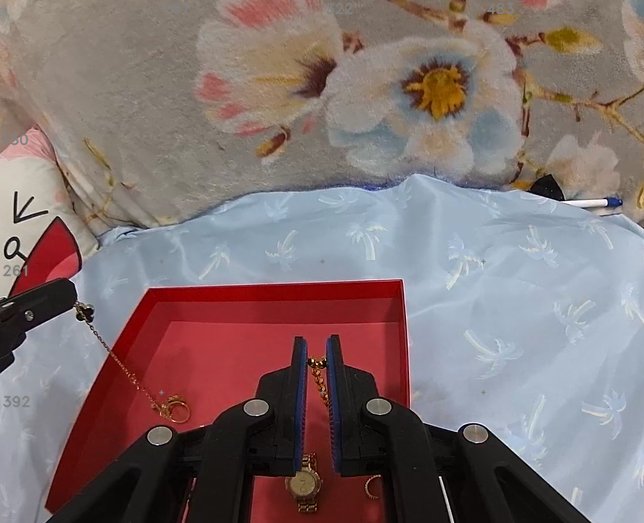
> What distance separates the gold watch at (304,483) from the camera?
15.4 centimetres.
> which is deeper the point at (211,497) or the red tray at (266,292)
The red tray at (266,292).
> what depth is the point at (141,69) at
27.3 centimetres.
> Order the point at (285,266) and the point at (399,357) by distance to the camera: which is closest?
The point at (399,357).
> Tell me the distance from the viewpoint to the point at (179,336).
28.6 centimetres.
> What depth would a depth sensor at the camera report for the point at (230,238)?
37.6 centimetres.
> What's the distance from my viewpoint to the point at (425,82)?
26.2 centimetres.
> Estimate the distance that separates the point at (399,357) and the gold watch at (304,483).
11.9 centimetres.
